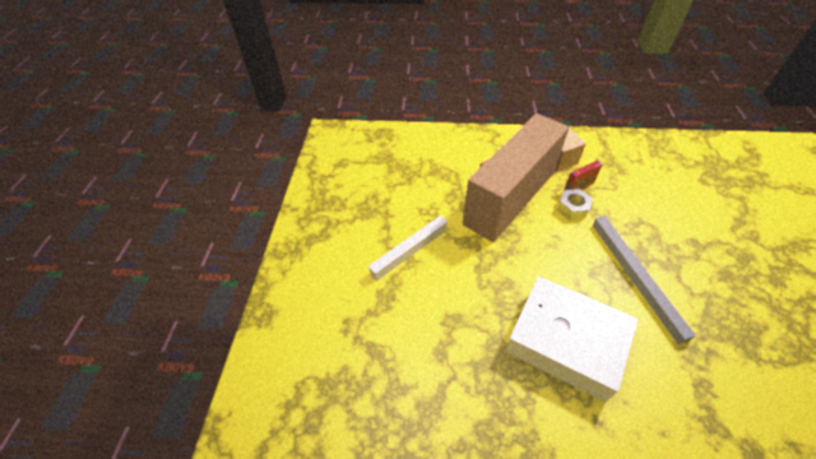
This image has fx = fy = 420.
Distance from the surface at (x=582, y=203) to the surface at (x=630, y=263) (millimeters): 110mm
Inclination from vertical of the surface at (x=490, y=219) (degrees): 0 degrees
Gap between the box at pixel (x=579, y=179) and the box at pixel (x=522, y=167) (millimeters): 28mm
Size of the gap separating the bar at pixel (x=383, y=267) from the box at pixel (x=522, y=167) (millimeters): 23mm
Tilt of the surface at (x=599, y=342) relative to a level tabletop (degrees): 0 degrees
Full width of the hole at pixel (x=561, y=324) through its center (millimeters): 20mm
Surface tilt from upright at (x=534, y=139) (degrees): 90 degrees
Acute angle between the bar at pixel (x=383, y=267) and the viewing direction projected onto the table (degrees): 51 degrees
